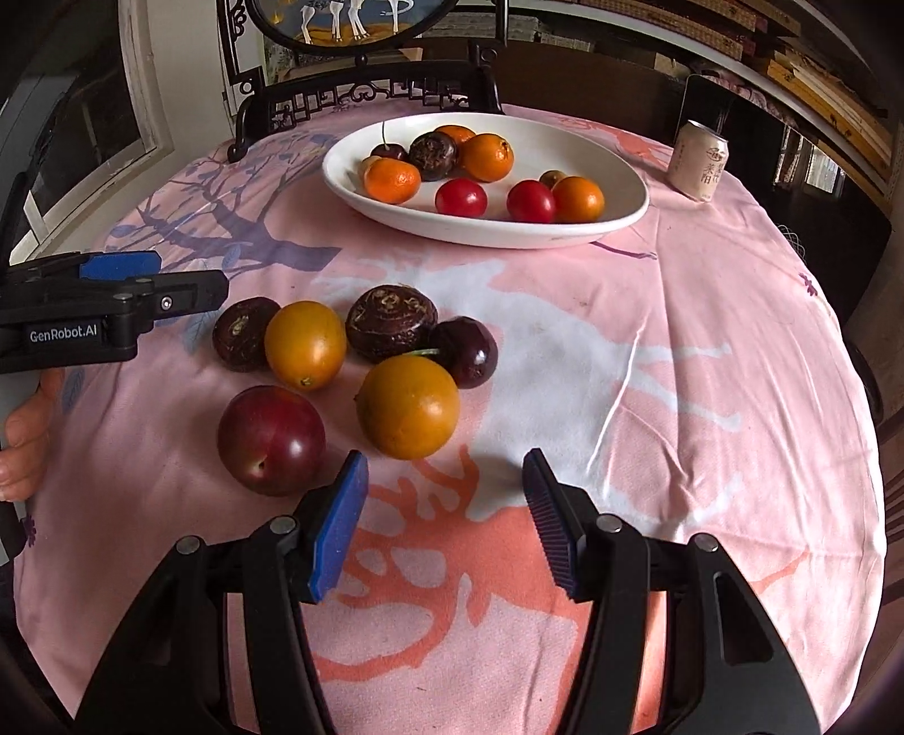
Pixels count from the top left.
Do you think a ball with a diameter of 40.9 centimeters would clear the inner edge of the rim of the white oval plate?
no
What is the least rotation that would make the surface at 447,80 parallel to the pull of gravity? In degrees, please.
approx. 7°
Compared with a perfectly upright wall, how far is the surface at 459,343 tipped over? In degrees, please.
approx. 80°
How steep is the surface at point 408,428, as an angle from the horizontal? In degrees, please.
approx. 46°
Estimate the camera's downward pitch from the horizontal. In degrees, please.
approx. 55°
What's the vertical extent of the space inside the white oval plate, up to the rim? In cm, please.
approx. 3.1 centimeters
